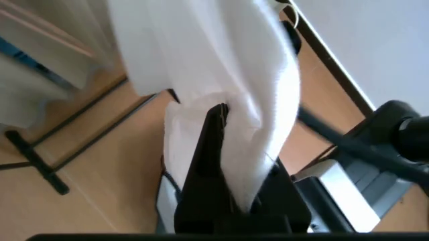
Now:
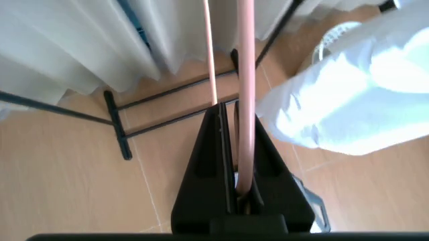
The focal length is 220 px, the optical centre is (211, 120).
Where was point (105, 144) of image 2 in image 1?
[32, 188]
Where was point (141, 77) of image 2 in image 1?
[47, 103]
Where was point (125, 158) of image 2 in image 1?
[61, 193]
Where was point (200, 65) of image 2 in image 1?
[110, 71]
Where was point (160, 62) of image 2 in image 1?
[60, 81]
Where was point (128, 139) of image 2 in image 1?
[57, 172]
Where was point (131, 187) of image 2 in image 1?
[80, 219]
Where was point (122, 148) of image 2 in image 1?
[53, 184]
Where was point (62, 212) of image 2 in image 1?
out of view
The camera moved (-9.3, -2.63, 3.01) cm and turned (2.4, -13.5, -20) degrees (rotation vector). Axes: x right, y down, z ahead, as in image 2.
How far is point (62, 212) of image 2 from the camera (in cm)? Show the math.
Same point in image 1: out of view, so can't triangulate
Estimated depth ≈ 114.0 cm
